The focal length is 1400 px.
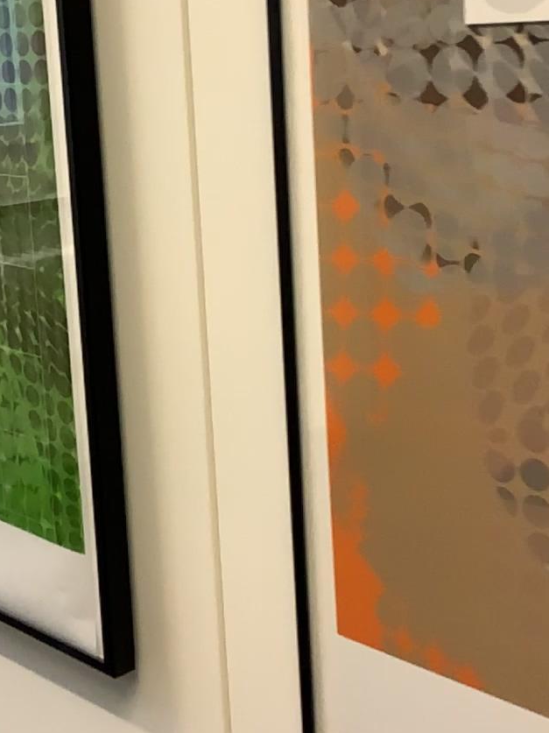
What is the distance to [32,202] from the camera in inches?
49.1

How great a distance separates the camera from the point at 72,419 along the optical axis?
4.07ft

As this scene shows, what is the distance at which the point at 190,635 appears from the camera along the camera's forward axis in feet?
4.11

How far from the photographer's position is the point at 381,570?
1038 millimetres

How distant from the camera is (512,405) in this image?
919mm

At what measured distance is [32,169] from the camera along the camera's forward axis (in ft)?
4.04

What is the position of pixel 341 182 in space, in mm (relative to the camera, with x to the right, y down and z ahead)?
(47, -130, 984)

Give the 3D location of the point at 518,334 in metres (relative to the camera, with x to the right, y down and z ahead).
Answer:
(0.15, -0.02, 0.90)

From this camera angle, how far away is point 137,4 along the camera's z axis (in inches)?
43.9

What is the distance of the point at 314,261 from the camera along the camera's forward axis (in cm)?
102

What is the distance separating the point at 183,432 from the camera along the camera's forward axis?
1197 mm
